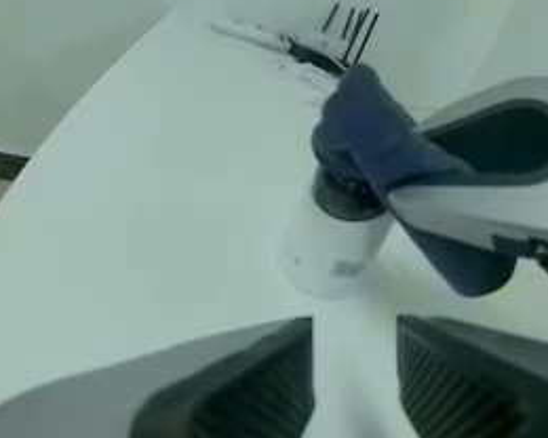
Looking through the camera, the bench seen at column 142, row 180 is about 27.0 centimetres away.
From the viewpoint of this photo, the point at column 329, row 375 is 18.5 centimetres away.
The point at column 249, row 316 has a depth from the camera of 20.4 centimetres.
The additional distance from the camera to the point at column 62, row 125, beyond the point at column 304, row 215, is 6.9 centimetres.
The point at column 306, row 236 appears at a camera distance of 21.4 centimetres.
